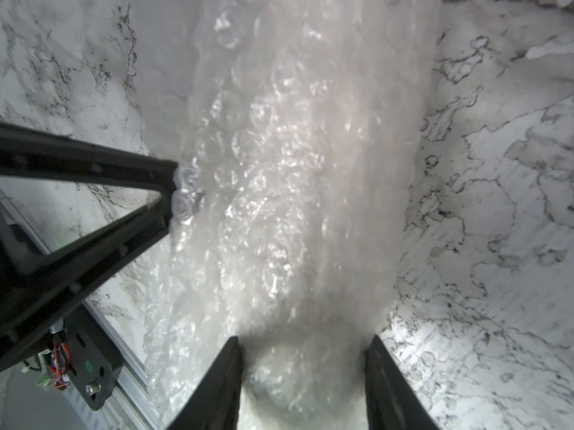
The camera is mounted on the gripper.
The range from the camera to the spot at pixel (482, 56) is 9.5 centimeters.
From the viewpoint of this photo, the spot at pixel (470, 254) is 10.7 centimeters away.
Given the spot at pixel (442, 123) and the spot at pixel (122, 355), the farther one from the lens is the spot at pixel (122, 355).
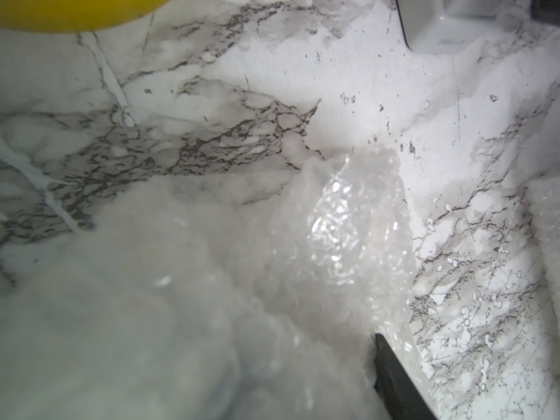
The range from the camera to the spot at pixel (413, 53) is 13.9 centimeters.
From the viewpoint of this photo, the spot at pixel (103, 113) is 10.8 centimeters away.
